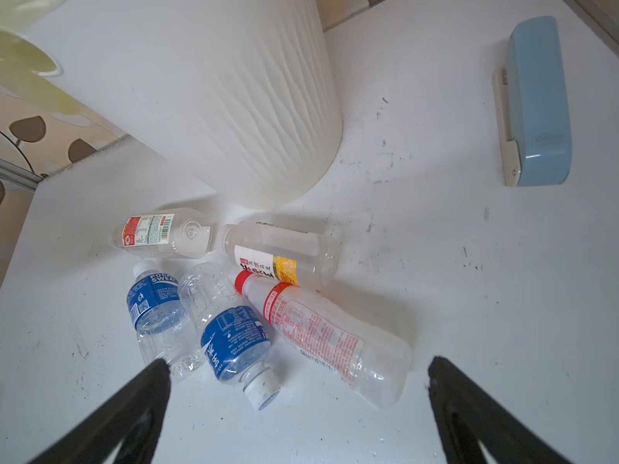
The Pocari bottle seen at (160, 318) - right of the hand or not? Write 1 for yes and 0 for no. 0
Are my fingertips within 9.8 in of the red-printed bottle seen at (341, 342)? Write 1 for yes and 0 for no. 1
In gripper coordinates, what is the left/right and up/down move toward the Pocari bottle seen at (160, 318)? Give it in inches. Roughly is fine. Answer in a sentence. To line the gripper up with the Pocari bottle seen at (160, 318) in its own frame, it should move 7 in left and 6 in down.
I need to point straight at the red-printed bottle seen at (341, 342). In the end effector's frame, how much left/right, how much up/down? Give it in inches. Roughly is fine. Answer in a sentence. The in-plane displacement from the gripper axis to the red-printed bottle seen at (341, 342) amounts to 1 in right and 4 in down.
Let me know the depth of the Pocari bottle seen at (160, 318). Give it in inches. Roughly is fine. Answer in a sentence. The Pocari bottle seen at (160, 318) appears at a camera distance of 12 in.
